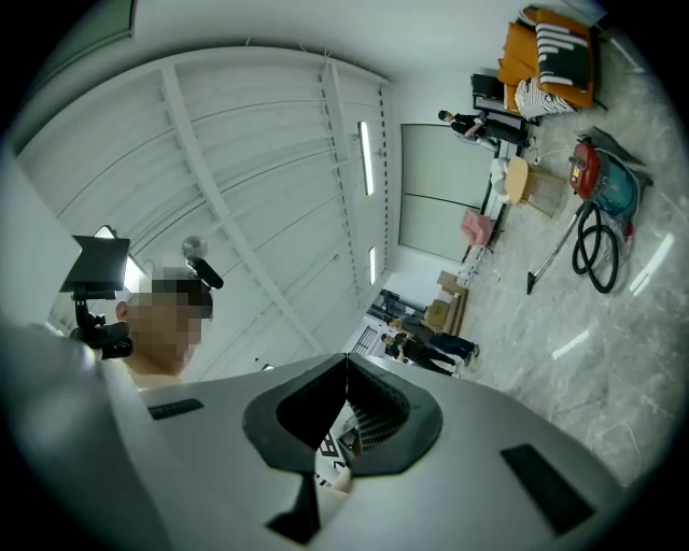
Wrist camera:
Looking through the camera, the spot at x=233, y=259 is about 155.3 centimeters away.
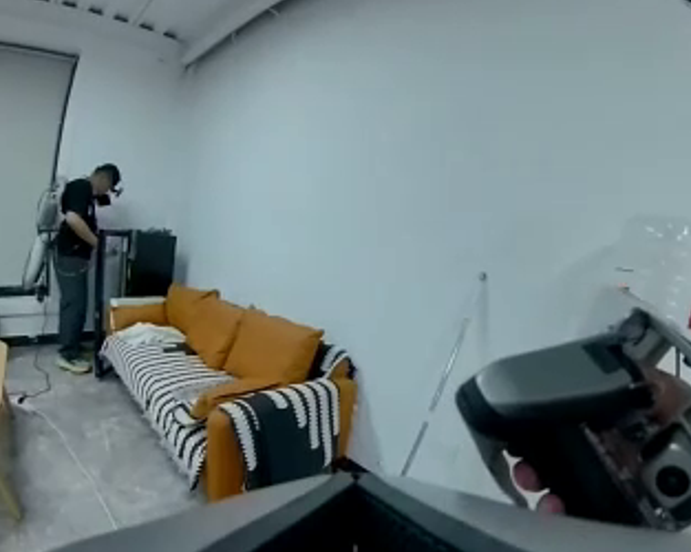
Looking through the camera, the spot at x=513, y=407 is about 11.4 centimeters away.
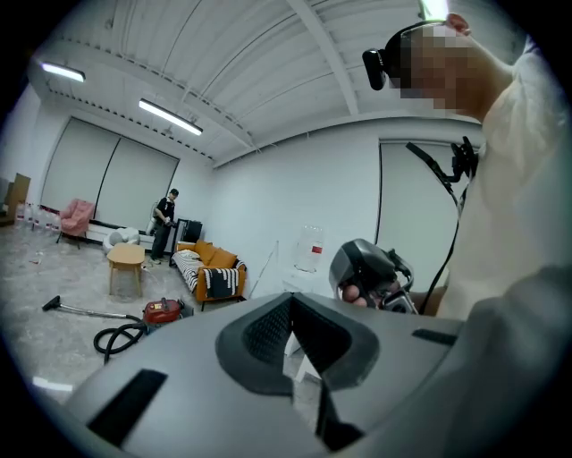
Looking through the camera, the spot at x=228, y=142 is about 254.2 centimeters away.
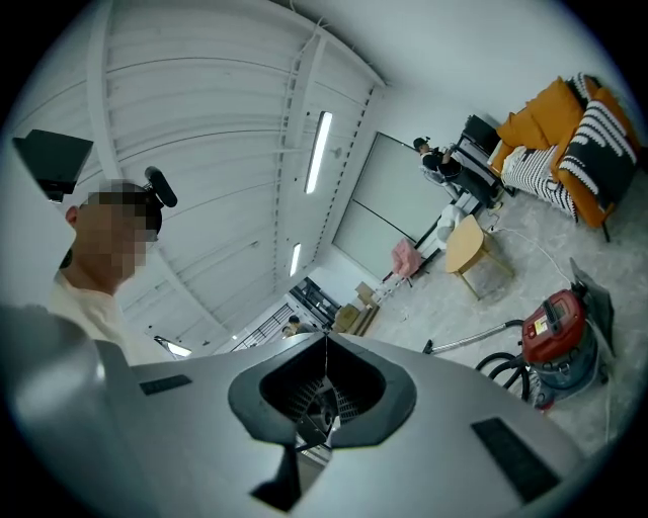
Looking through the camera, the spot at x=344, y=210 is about 412.7 centimeters away.
